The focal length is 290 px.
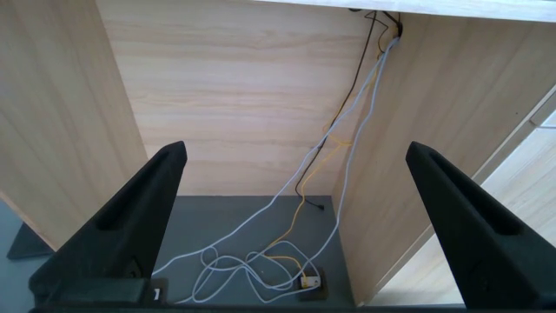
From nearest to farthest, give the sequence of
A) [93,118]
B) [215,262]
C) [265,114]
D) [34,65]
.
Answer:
[34,65] → [93,118] → [265,114] → [215,262]

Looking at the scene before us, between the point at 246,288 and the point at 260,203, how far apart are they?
1.078ft

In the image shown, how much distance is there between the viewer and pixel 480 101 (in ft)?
1.650

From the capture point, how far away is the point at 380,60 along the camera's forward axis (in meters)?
0.802

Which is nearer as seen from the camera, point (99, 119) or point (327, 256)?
point (99, 119)

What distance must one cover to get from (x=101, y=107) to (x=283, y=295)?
0.798 m

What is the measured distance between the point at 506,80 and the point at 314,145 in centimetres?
64.9

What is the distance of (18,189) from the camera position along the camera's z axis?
483 mm

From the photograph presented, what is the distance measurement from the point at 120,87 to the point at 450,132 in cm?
82.8

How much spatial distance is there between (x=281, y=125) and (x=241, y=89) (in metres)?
0.189

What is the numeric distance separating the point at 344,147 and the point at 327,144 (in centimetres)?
6.6

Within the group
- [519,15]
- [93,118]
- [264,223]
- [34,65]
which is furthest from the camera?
[264,223]

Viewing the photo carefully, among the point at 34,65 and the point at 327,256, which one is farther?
the point at 327,256

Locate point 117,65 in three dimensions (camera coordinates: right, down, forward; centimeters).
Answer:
(-44.0, -27.9, 80.1)

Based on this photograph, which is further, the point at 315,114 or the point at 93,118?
the point at 315,114

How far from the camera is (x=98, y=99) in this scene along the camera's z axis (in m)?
0.710

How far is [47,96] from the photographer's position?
1.764 feet

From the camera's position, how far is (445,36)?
23.23 inches

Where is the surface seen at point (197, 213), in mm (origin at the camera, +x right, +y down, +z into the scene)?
(-321, 182, 1170)

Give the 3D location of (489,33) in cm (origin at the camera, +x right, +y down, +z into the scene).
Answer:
(34.8, -22.3, 49.1)

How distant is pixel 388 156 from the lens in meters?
0.802

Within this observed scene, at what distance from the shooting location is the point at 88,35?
666 mm

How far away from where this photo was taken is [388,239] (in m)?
0.798
